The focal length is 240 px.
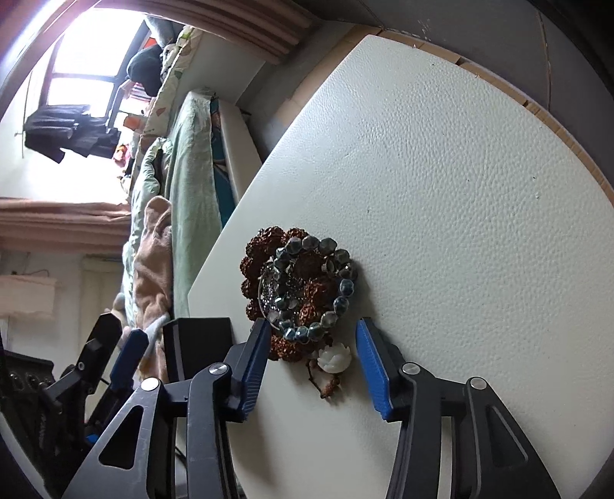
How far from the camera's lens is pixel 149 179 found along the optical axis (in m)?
0.69

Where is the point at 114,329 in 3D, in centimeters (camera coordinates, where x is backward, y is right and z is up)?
(-10.0, -11.6, -3.8)

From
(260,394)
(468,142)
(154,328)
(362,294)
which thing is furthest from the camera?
(154,328)

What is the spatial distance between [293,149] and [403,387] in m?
0.18

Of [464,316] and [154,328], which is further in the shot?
[154,328]

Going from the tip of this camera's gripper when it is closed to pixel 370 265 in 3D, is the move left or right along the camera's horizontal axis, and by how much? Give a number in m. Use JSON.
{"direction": "right", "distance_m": 0.031}

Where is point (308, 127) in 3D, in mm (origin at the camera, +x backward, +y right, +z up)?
(-168, -2, 110)

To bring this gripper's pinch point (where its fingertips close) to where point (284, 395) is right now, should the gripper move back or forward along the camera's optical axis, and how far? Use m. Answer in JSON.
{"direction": "forward", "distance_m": 0.040}

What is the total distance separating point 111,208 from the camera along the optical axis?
1.45 m

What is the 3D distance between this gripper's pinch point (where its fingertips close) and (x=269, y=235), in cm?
6.7

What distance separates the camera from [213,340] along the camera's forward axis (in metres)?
0.22

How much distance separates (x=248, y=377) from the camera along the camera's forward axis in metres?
0.08

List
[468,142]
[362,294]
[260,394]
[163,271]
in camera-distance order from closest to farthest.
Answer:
[468,142], [362,294], [260,394], [163,271]

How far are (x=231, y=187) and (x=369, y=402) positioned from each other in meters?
0.71

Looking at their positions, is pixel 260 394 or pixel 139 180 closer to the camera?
pixel 260 394

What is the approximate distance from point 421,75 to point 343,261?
0.12 metres

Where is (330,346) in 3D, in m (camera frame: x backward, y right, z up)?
(-0.125, 0.011, -0.045)

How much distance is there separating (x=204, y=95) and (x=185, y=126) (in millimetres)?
512

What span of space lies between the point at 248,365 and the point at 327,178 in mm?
122

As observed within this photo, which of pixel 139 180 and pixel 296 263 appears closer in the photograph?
pixel 296 263

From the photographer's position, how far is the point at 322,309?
0.13 meters

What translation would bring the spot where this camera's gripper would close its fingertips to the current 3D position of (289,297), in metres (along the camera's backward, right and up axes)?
(-0.021, -0.015, 0.016)

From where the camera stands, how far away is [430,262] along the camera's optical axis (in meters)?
0.10

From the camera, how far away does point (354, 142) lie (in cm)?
13.4

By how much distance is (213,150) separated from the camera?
2.492 ft

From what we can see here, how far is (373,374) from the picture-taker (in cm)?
8.3

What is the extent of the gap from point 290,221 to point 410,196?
95 mm
